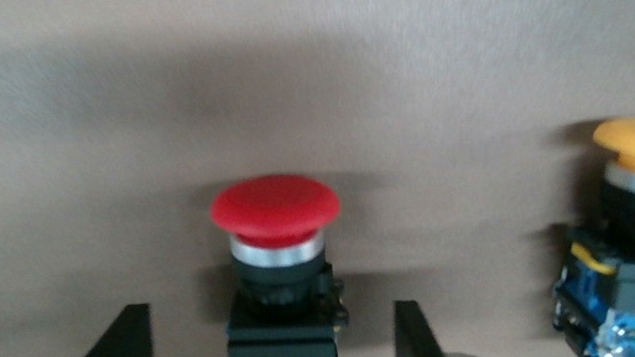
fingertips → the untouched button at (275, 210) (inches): 1.8
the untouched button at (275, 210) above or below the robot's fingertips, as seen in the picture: above
